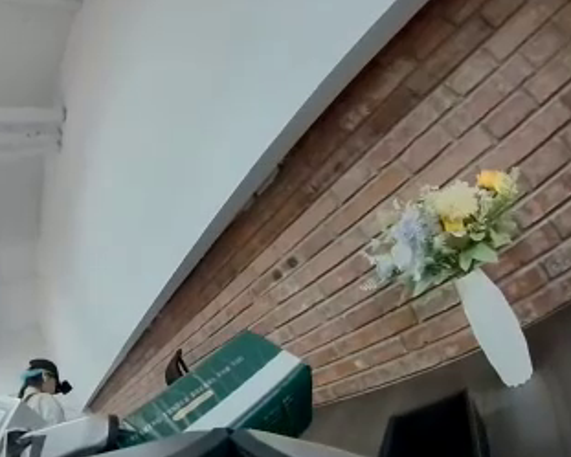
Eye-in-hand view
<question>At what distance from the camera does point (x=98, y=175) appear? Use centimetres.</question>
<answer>I'd estimate 116.5 cm.</answer>
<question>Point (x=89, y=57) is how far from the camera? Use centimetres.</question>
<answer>113.5 cm.</answer>
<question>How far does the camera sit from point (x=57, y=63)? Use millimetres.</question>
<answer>1350 mm or so.</answer>
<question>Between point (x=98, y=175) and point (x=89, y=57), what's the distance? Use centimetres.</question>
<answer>I get 62.4 cm.</answer>
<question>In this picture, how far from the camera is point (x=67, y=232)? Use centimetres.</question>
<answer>Somewhere near 155.0 cm.</answer>
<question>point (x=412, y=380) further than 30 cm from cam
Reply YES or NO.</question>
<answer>YES</answer>
